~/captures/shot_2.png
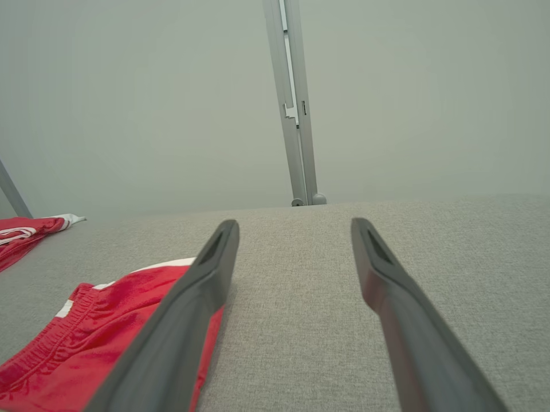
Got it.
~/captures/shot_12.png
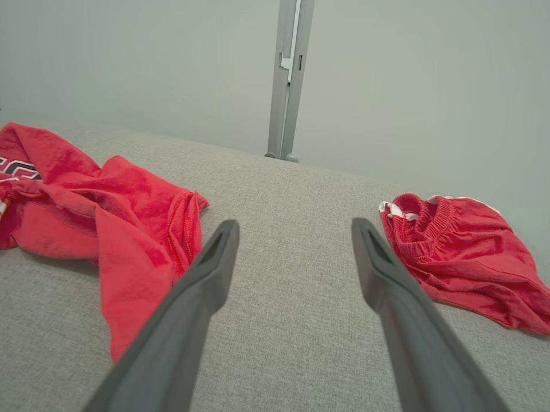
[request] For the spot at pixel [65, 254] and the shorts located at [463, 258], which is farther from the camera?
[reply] The shorts located at [463, 258].
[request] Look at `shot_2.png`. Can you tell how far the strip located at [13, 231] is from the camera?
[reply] 519 millimeters.
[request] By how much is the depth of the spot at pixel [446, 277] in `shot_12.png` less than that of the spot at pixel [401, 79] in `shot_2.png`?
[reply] 390 millimeters.
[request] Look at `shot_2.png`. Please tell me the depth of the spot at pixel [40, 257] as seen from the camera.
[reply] 463 millimeters.
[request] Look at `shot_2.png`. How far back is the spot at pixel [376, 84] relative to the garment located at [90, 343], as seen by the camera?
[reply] 437 millimeters.
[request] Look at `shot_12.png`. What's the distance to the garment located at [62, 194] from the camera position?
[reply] 245 millimeters.
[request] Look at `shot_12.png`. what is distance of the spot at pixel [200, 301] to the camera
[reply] 77 millimeters.
